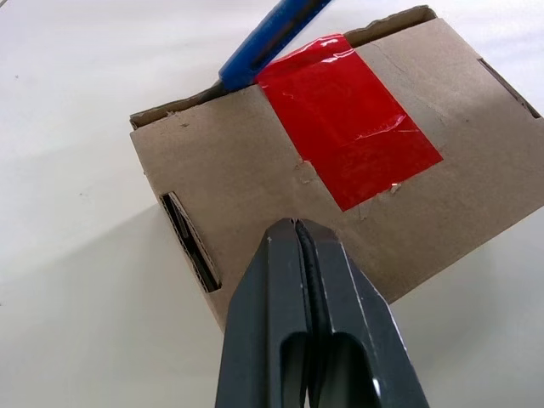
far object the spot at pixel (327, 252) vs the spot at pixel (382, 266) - The spot at pixel (382, 266).
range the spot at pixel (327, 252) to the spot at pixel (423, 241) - 4.8 cm.
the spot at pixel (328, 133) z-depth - 12.1 cm.
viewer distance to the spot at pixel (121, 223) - 15.8 cm.
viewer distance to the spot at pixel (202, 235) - 10.4 cm.
